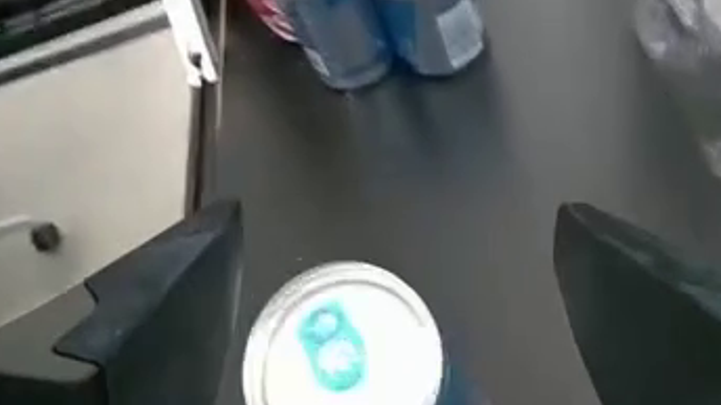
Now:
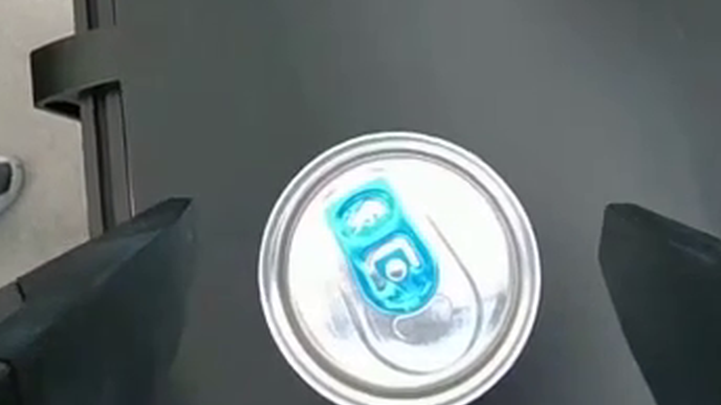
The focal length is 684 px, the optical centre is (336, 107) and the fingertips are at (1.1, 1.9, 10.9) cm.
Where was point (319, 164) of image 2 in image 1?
[297, 290]
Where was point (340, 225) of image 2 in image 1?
[306, 334]
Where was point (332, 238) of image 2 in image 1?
[299, 344]
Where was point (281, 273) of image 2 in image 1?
[263, 379]
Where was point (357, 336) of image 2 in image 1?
out of view
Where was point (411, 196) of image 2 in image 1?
[354, 311]
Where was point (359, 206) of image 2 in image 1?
[319, 320]
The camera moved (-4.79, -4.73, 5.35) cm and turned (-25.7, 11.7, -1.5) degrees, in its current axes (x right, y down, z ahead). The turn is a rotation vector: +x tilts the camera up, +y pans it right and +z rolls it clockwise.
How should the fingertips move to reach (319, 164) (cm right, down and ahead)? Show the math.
Match in image 1: (297, 290)
Lens distortion: small
With the camera's turn undone = (297, 290) rotated by (25.7, -11.7, 1.5) degrees = (152, -26)
Parallax in y = -26 - 164 = -190 px
Pixels from centre = -26 - 107 = -133 px
Depth = (focal length · move down - pixels from centre · move ahead) / parallax = (684 · (-4.73) - (-133) · 5.35) / (-190) = (-3235.32 - (-711.55)) / (-190) = -2523.77 / (-190) = 13.3 cm
Right of the camera = (x - centre x) · depth / focal length = (319 - 336) · 13.3 / 684 = -0.3 cm
Down from the camera = (y - centre y) · depth / focal length = (164 - 107) · 13.3 / 684 = 1.1 cm
From the fingertips = (right, down, depth) - fingertips = (-0.3, 1.1, 13.3) - (1.1, 1.9, 10.9) = (-1.4, -0.8, 2.4) cm
Is that point where the fingertips would close? no
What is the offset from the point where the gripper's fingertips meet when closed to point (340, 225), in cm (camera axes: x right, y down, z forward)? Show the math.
Match in image 1: (306, 334)
Lens distortion: small
With the camera's turn undone = (306, 334) rotated by (25.7, -11.7, 1.5) degrees = (163, 17)
Parallax in y = 17 - 225 = -208 px
Pixels from centre = 17 - 107 = -90 px
Depth = (focal length · move down - pixels from centre · move ahead) / parallax = (684 · (-4.73) - (-90) · 5.35) / (-208) = (-3235.32 - (-481.5)) / (-208) = -2753.82 / (-208) = 13.2 cm
Right of the camera = (x - centre x) · depth / focal length = (340 - 336) · 13.2 / 684 = 0.1 cm
Down from the camera = (y - centre y) · depth / focal length = (225 - 107) · 13.2 / 684 = 2.3 cm
From the fingertips = (right, down, depth) - fingertips = (0.1, 2.3, 13.2) - (1.1, 1.9, 10.9) = (-1.0, 0.4, 2.3) cm
Is that point where the fingertips would close? no
